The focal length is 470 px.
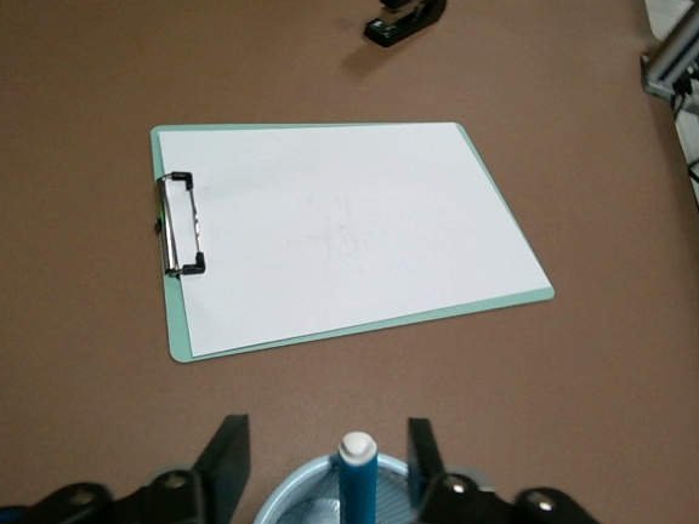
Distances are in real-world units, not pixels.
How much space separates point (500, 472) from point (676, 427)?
0.527 feet

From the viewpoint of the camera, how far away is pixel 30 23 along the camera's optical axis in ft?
1.500

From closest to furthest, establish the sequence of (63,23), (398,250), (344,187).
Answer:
(398,250), (344,187), (63,23)

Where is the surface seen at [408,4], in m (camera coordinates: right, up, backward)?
(0.072, 0.314, -0.572)

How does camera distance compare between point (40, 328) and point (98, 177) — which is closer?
point (40, 328)

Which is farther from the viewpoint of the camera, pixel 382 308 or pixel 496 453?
pixel 382 308

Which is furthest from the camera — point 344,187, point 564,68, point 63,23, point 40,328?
point 564,68

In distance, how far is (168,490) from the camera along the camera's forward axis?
111mm

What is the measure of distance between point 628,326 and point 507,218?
0.140 metres

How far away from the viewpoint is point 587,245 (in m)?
0.444

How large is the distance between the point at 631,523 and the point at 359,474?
0.246 m

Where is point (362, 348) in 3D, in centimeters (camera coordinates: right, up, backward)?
(0.9, -6.2, -33.2)

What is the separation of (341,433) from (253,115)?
0.993 feet

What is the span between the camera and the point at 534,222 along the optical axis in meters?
0.446

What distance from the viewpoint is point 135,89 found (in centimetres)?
43.6

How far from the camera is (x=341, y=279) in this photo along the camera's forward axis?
360 mm

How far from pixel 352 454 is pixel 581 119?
553mm

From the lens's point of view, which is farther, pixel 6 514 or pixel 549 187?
pixel 549 187

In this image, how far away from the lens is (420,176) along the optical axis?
446 millimetres

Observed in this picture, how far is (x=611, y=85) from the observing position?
0.640m

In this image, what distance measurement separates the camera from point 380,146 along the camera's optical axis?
0.458 meters

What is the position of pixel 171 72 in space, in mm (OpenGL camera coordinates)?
(-172, 184, -459)

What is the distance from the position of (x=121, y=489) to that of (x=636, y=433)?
1.142ft
